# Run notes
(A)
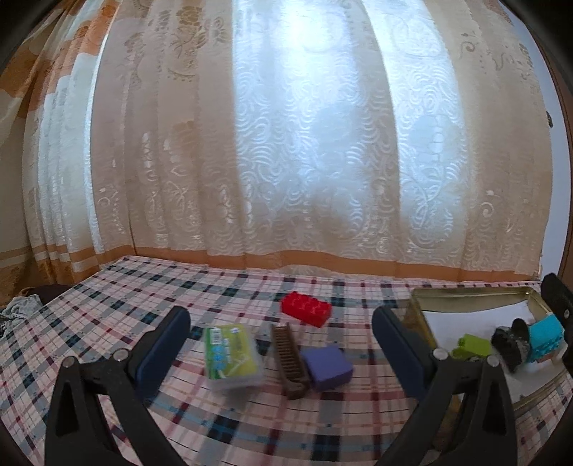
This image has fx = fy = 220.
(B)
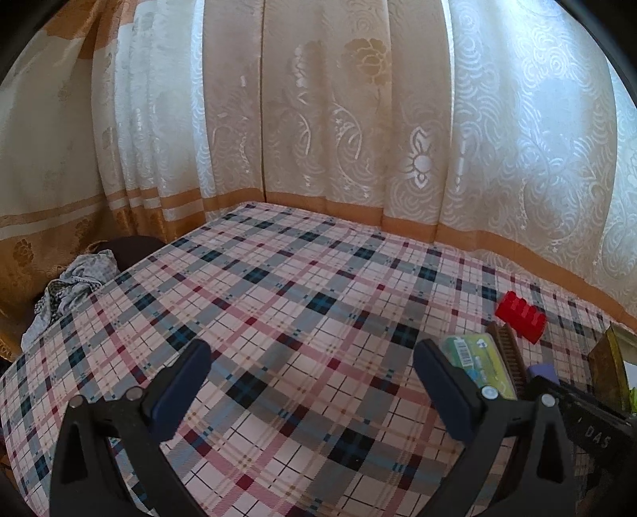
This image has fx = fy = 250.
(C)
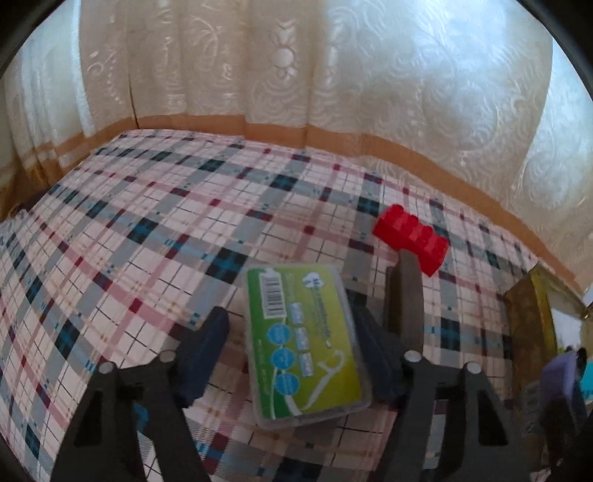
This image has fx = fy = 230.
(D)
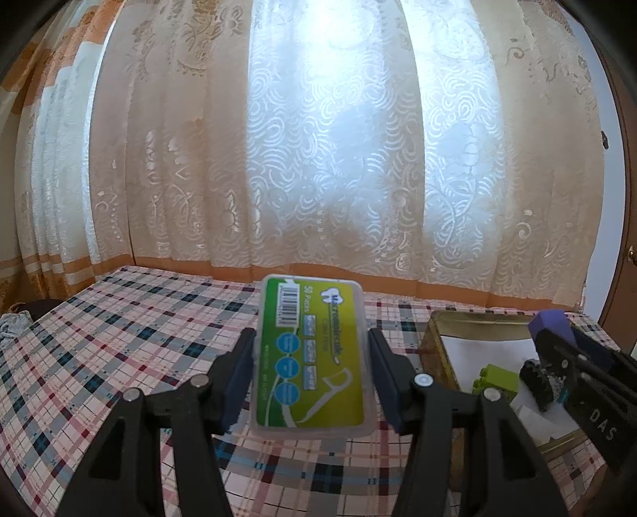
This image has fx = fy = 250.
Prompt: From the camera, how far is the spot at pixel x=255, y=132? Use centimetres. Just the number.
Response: 30.2

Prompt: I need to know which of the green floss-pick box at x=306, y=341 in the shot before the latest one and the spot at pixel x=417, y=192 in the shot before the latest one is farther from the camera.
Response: spot at pixel x=417, y=192 in the shot before the latest one

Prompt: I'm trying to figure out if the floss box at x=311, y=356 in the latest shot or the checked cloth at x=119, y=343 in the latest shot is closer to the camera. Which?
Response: floss box

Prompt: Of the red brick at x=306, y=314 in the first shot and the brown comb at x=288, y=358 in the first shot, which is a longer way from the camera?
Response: red brick

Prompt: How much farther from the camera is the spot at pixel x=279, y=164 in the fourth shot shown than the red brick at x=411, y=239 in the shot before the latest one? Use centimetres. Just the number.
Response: 17.5

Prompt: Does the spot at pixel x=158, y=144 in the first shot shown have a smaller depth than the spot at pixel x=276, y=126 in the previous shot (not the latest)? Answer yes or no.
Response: no

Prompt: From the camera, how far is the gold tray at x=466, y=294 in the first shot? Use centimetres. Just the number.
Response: 22.5

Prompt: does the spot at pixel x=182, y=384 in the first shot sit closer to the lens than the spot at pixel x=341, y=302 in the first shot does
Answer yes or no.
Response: yes

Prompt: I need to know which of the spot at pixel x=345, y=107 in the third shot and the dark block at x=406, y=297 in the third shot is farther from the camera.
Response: spot at pixel x=345, y=107 in the third shot

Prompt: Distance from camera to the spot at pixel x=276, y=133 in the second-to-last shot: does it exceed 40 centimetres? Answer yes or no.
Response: no

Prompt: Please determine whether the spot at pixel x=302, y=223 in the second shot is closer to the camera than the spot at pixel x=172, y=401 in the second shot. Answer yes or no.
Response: no

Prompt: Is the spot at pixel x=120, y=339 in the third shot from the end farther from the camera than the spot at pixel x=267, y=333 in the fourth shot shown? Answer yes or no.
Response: yes

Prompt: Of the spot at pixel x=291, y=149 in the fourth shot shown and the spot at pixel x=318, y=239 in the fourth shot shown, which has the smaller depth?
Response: spot at pixel x=291, y=149 in the fourth shot shown

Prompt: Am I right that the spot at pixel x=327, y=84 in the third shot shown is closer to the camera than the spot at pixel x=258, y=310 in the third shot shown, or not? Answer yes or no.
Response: no

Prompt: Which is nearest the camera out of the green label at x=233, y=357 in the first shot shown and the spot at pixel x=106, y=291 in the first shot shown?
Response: green label at x=233, y=357 in the first shot shown

